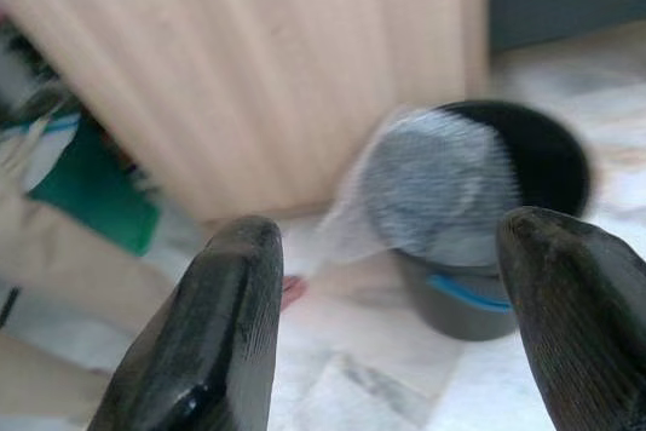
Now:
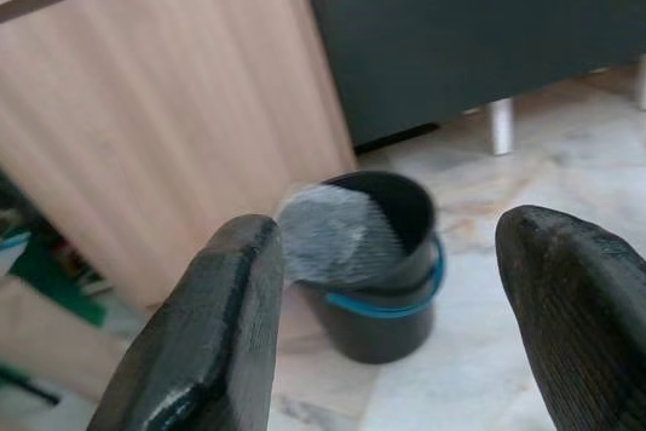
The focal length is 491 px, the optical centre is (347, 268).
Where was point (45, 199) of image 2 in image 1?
[90, 87]
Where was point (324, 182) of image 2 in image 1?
[439, 107]
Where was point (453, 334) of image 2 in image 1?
hidden
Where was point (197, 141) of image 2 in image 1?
[282, 32]
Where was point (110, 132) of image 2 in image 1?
[170, 9]
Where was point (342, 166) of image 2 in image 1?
[466, 87]
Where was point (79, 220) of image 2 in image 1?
[130, 118]
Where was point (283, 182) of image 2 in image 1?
[385, 99]
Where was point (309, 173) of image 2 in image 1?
[420, 92]
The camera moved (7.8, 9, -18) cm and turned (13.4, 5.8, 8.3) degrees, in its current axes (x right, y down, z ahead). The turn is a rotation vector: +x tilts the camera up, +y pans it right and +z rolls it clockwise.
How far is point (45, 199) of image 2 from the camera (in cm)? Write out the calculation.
Match in image 1: (90, 87)
Lens distortion: small
Corrected for the turn = (90, 87) rotated by (-13.4, -5.8, -8.3) degrees = (22, 244)
Disparity in y = 244 - 199 = 45 px
Pixels from centre = 244 - 268 = -24 px
Depth = (focal length × move down - pixels from centre × move ahead) / disparity = (491 × 9 - (-24) × (-18)) / 45 = (4419 - 432) / 45 = 3987 / 45 = 88.6 cm
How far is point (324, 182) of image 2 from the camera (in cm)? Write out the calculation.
Match in image 1: (439, 107)
Lens distortion: small
Corrected for the turn = (439, 107) rotated by (-13.4, -5.8, -8.3) degrees = (370, 221)
Disparity in x = 370 - 324 = 46 px
Pixels from centre = 370 - 347 = 23 px
Depth = (focal length × move right - pixels from centre × move ahead) / disparity = (491 × 7.8 - 23 × (-18)) / 46 = (3829.8 - (-414)) / 46 = 4243.8 / 46 = 92.3 cm
